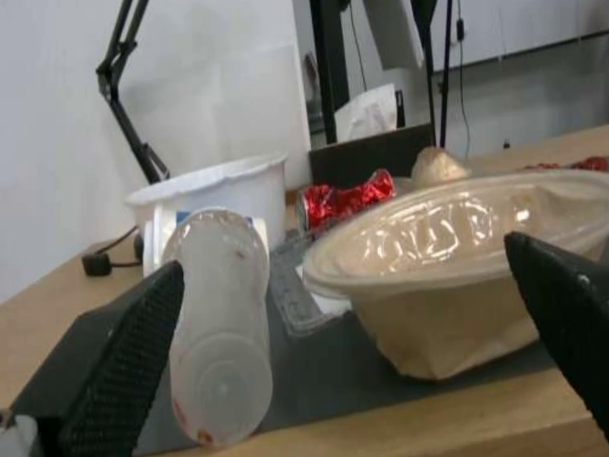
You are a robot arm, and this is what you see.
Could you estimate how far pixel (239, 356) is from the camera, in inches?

8.6in

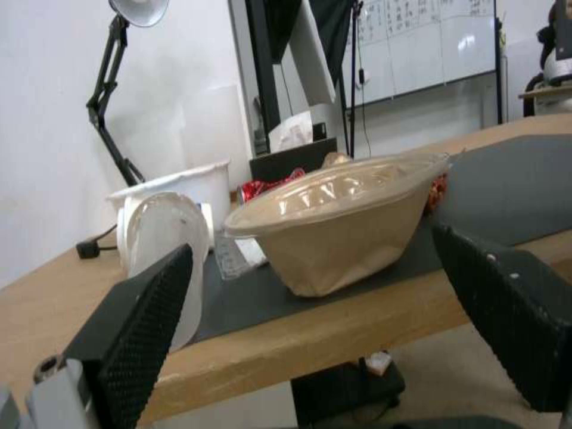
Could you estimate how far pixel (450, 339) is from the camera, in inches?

53.4in

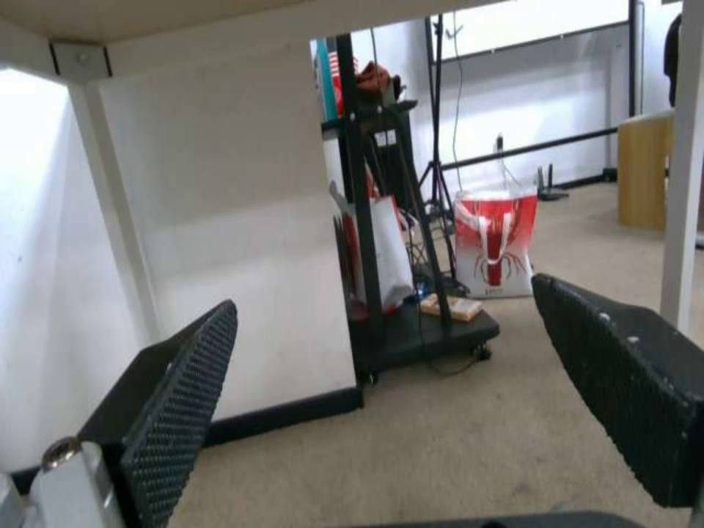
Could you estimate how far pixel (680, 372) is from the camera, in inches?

2.7in

